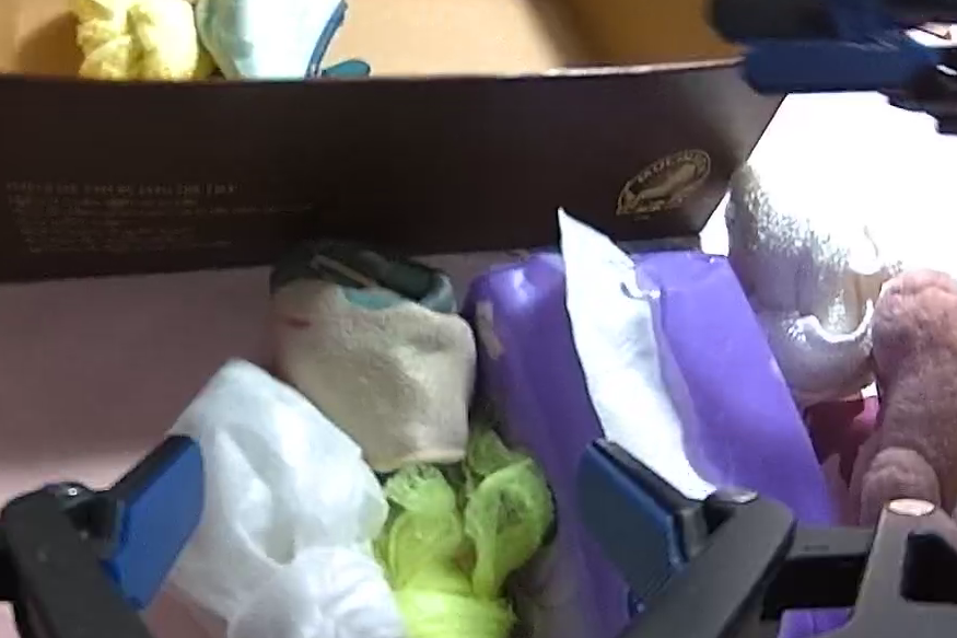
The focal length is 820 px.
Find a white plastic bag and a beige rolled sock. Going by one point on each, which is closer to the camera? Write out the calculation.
White plastic bag: at (280, 511), depth ≈ 19.4 cm
Beige rolled sock: at (376, 381), depth ≈ 24.1 cm
Compare the depths: 19.4 < 24.1
Closer to the camera: white plastic bag
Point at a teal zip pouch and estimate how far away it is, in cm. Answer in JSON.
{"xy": [263, 19], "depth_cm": 35.9}
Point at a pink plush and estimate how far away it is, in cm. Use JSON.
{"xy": [913, 369], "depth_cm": 23.1}
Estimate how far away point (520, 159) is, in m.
0.282
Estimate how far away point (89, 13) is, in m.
0.341
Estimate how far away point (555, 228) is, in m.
0.331
